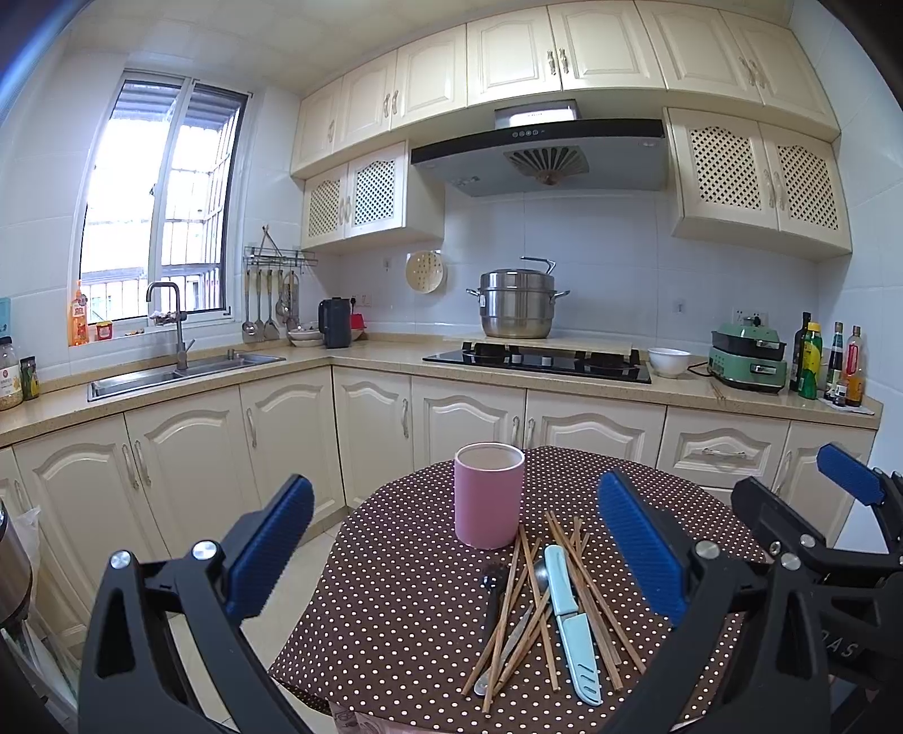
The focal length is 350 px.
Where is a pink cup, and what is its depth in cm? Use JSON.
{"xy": [489, 496], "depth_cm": 36.4}
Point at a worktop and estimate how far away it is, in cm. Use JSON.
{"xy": [395, 610], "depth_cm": 27.5}
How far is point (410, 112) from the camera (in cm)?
113.8
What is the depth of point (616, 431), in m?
0.87
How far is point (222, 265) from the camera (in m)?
1.41
